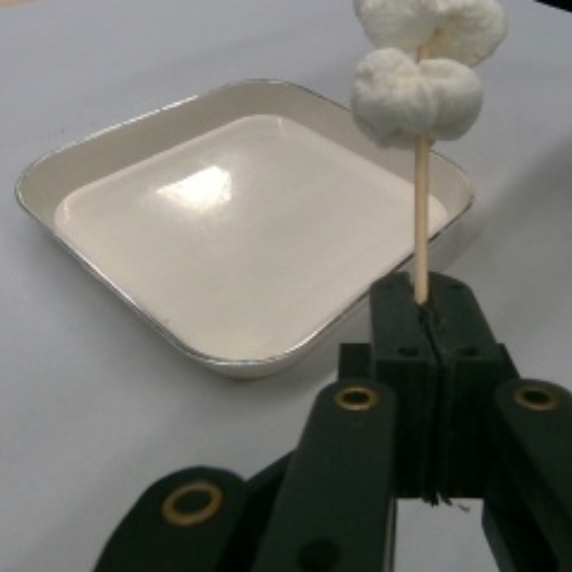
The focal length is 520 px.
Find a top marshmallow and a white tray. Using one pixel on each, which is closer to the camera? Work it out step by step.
Top marshmallow: at (458, 27), depth ≈ 11.6 cm
White tray: at (227, 206), depth ≈ 23.2 cm
Depths: 11.6 < 23.2
Closer to the camera: top marshmallow
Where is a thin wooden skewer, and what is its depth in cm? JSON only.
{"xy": [423, 144], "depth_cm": 11.3}
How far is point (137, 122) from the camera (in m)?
0.242
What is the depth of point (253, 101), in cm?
28.3
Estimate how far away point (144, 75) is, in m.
0.314
